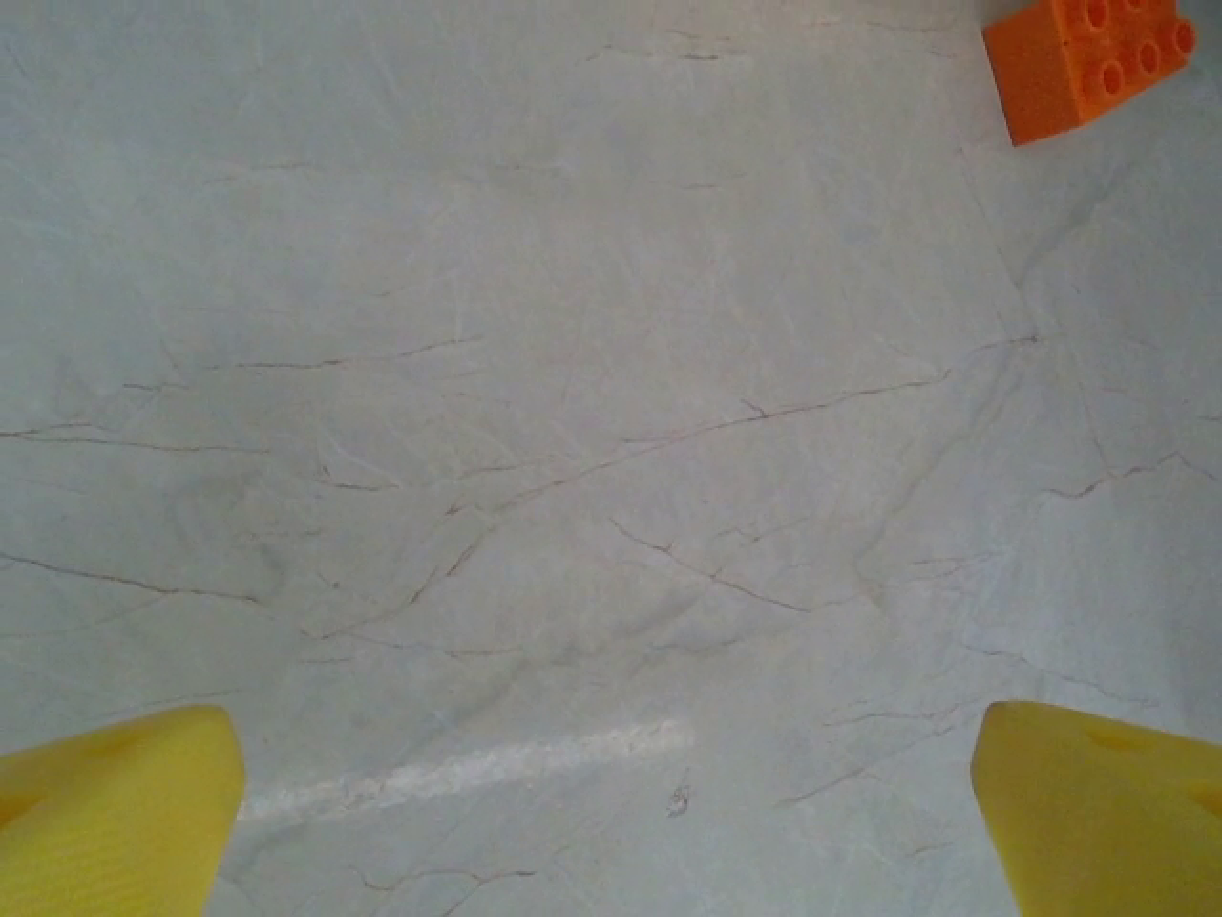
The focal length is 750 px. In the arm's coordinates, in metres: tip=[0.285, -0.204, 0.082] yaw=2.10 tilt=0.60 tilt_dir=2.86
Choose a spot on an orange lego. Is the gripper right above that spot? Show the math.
Orange lego: at (1072, 58)
Going straight down, the gripper lands at: (461, 622)
Offset right in the picture ≈ 0.147 m
Offset up in the picture ≈ 0.128 m
Picture right, in the arm's axes = (cos(yaw), sin(yaw)) = (cos(2.10), sin(2.10)) = (-0.505, 0.863)
Picture up, in the arm's axes = (-sin(yaw), cos(yaw)) = (-0.863, -0.505)
Move = offset right · picture right + offset up · picture up = 0.147 · (-0.505, 0.863) + 0.128 · (-0.863, -0.505) = (-0.185, 0.062) m
Target = tip + move = (0.285, -0.204) + (-0.185, 0.062) = (0.100, -0.142) m
Length of the move = √((-0.185)² + 0.062²) = 0.195 m
Lined up (within 0.02 m)? 0.195 ≥ 0.02, so no
